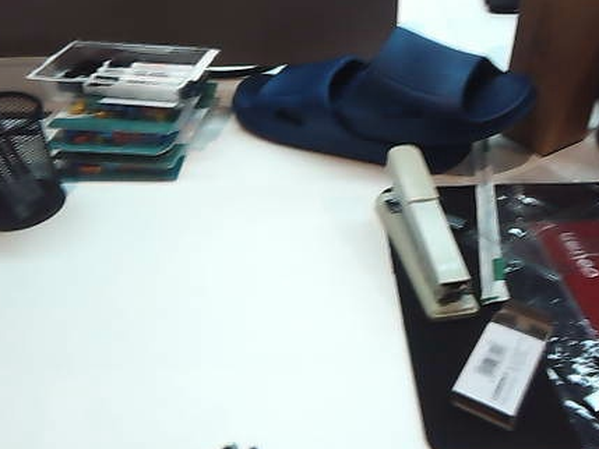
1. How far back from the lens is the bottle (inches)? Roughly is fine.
Not in this picture
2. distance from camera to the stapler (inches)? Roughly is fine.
Around 19 inches
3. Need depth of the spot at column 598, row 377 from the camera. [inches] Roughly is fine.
Around 16 inches
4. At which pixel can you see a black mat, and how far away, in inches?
column 444, row 366, 17 inches
